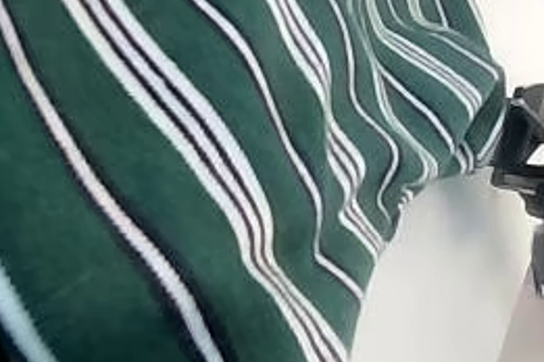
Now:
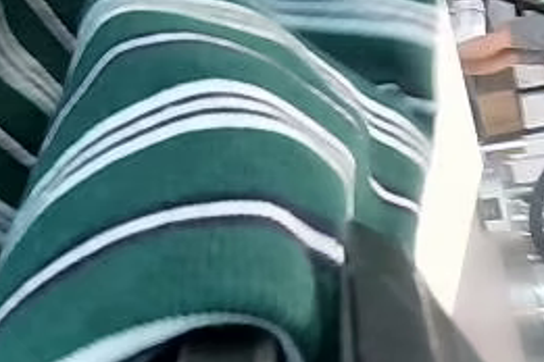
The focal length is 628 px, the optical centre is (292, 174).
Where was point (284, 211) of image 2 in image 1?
moved
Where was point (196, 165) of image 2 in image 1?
moved
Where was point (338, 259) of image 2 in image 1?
moved
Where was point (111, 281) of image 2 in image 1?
moved
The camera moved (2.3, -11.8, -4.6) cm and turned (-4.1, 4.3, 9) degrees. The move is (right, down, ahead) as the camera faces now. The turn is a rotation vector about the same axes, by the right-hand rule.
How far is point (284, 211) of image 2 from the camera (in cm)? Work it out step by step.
Match in image 1: it moved, so can't triangulate
Depth ≈ 7.7 cm
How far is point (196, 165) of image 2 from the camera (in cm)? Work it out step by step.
Match in image 1: it moved, so can't triangulate
Depth ≈ 7.8 cm
